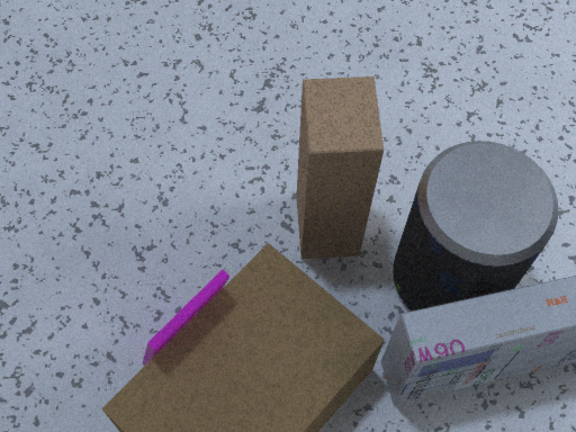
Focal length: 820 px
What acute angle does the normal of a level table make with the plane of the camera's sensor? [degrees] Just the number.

63

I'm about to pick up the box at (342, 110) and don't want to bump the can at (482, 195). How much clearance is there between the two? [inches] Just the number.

0.9

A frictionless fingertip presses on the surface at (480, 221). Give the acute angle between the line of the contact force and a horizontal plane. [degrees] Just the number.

90

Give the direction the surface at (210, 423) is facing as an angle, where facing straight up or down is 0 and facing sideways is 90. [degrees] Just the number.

0

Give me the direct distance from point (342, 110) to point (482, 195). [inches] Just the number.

3.4

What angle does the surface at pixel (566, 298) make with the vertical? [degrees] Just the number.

90

